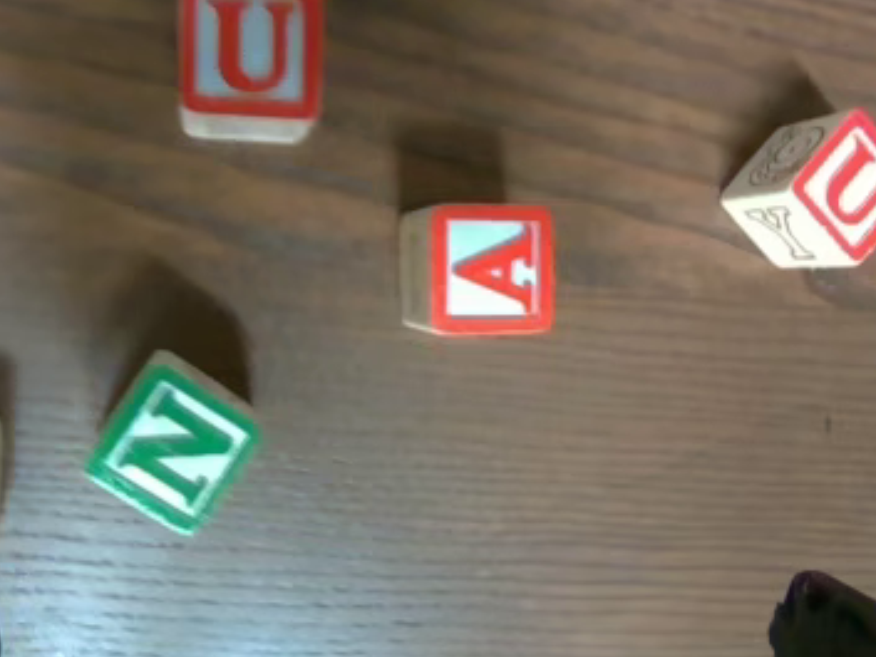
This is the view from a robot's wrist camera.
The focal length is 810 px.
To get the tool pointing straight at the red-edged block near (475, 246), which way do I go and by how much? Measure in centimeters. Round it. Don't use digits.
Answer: Right by two centimetres, then up by one centimetre.
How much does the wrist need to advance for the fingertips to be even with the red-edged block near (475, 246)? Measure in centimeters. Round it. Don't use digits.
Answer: Eleven centimetres.
